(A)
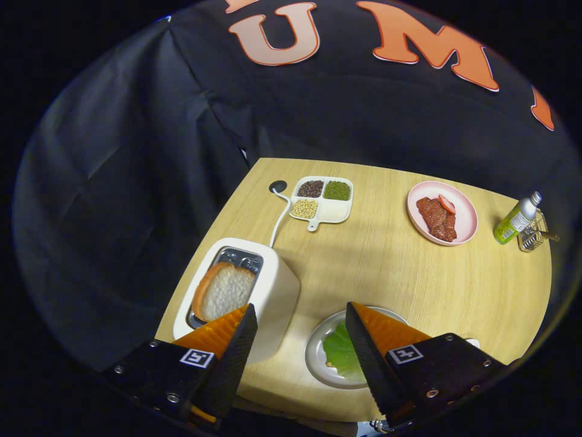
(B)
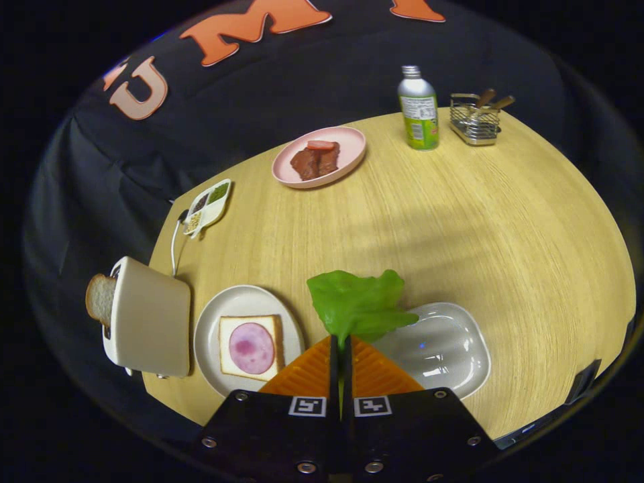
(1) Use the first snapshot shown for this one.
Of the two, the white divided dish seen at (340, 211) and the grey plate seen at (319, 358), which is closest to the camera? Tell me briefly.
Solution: The grey plate.
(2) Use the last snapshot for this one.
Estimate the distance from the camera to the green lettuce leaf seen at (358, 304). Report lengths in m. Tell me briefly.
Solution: Looks like 0.153 metres.
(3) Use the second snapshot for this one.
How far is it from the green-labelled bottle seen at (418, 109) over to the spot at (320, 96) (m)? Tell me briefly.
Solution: Roughly 0.346 metres in a straight line.
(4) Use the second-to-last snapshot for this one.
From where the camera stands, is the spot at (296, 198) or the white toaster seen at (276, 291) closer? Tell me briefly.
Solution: The white toaster seen at (276, 291) is nearer.
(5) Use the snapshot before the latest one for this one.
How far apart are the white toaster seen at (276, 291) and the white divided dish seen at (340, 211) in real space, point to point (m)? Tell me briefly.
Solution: It comes to 0.294 metres.
